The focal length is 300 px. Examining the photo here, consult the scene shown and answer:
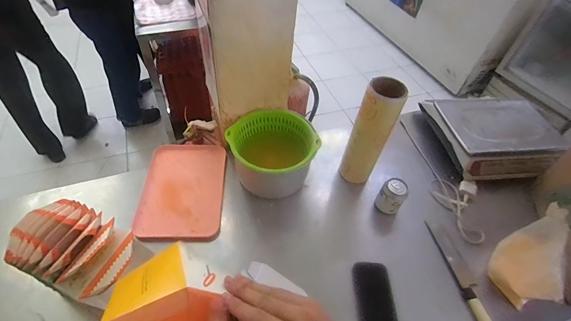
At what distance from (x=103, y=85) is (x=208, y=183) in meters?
1.601

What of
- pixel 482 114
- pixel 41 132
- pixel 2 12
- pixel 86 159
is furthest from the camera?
pixel 86 159

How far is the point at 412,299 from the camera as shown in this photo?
74.4 centimetres

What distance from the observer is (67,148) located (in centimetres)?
201.8

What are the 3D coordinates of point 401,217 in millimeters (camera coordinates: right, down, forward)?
(320, 159, 863)

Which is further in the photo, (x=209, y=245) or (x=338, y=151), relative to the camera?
(x=338, y=151)

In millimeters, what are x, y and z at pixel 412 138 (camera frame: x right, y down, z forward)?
(444, -78, 1080)

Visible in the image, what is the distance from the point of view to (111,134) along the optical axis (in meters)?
2.133

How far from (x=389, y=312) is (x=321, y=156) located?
0.457 m

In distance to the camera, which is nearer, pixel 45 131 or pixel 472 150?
pixel 472 150

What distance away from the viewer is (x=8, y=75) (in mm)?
1679

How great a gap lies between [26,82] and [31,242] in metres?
1.926

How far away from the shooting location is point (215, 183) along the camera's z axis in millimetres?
867

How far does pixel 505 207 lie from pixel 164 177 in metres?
1.023

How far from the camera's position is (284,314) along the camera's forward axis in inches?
12.49

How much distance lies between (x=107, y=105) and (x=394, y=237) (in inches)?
81.56

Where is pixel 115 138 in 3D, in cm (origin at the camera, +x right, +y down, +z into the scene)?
(-125.2, -16.4, 214.7)

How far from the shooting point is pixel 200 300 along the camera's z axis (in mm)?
324

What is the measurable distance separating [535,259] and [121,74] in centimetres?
219.6

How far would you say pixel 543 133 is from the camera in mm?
983

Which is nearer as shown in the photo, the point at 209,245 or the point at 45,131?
the point at 209,245

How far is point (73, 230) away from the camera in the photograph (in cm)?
41.1

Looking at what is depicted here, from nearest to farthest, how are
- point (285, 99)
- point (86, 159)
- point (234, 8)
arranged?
point (234, 8) < point (285, 99) < point (86, 159)
